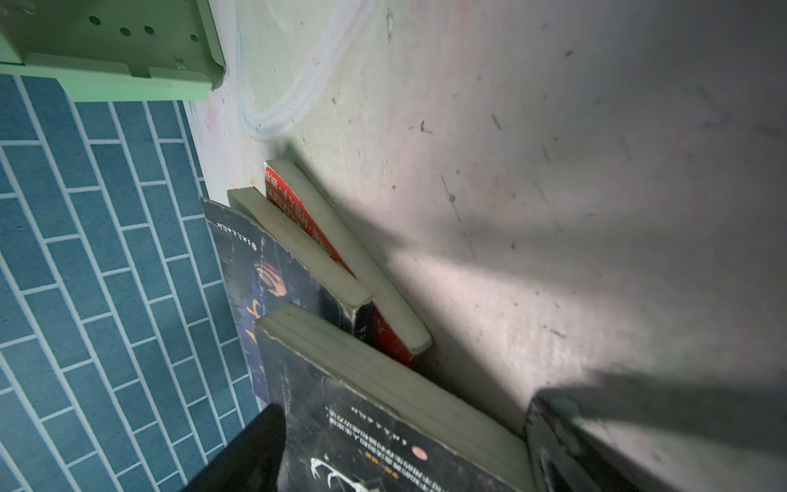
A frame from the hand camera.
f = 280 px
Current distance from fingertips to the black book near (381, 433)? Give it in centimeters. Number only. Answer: 0.9
